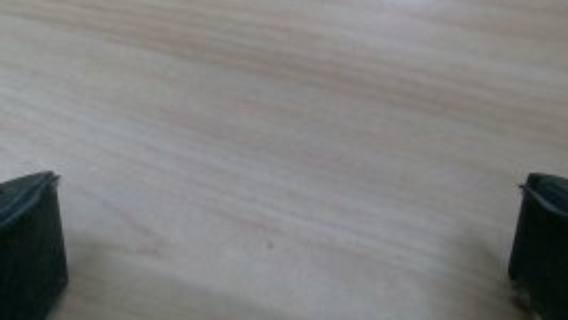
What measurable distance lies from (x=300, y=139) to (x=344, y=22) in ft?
0.135

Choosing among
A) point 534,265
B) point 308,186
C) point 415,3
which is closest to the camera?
point 534,265

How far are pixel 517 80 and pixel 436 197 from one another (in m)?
0.044

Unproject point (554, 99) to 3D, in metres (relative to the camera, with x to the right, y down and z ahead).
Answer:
(0.071, -0.016, 0.128)

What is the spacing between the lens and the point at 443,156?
0.118 meters

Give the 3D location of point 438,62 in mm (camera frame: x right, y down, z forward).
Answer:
(42, -27, 131)

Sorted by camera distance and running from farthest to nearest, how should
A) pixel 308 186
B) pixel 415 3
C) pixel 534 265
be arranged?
pixel 415 3
pixel 308 186
pixel 534 265

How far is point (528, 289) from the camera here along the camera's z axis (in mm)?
89

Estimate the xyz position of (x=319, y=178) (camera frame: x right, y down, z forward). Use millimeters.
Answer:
(8, 4, 113)

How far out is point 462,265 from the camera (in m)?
0.106

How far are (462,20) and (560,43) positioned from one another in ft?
0.090

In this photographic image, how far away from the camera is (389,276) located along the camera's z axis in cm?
10.3

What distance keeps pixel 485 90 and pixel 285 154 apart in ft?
0.188

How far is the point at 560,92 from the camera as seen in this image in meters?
0.129

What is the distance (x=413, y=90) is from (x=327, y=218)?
0.044 meters

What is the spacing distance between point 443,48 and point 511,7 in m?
0.028

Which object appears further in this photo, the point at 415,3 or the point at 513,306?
the point at 415,3

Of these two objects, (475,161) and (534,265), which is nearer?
(534,265)

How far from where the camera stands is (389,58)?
0.130 m

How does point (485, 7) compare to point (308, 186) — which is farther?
point (485, 7)

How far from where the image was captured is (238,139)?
0.380ft

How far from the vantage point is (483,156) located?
4.67 inches

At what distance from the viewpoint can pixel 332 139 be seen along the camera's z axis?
0.118 m
